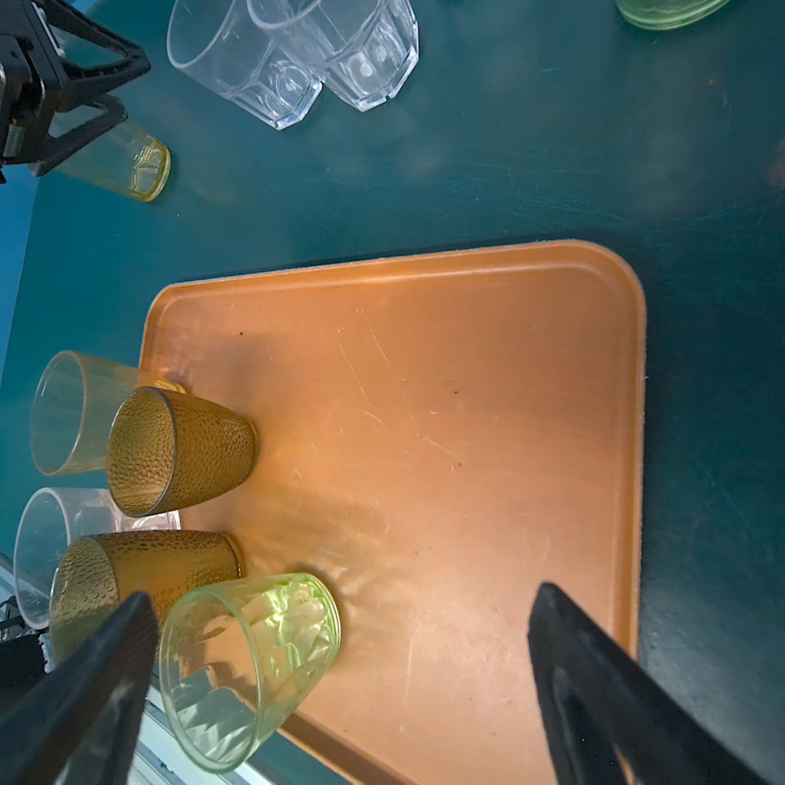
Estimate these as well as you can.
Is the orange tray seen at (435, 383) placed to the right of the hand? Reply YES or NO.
YES
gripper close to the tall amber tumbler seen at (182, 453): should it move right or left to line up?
left
